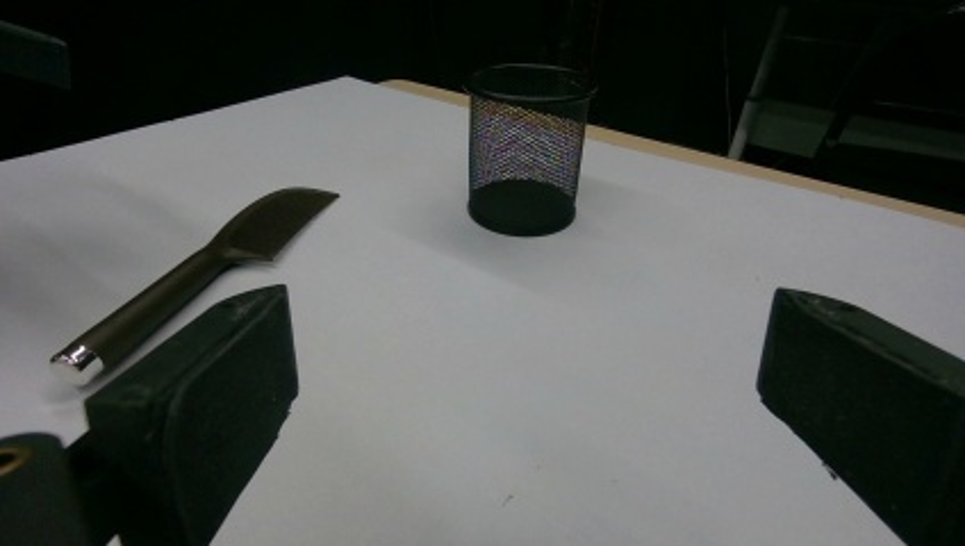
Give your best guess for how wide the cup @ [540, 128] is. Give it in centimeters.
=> 7.6 centimeters
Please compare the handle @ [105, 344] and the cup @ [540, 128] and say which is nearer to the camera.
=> The handle
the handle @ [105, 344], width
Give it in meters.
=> 0.020 meters
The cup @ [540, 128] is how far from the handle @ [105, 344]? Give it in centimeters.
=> 26.0 centimeters
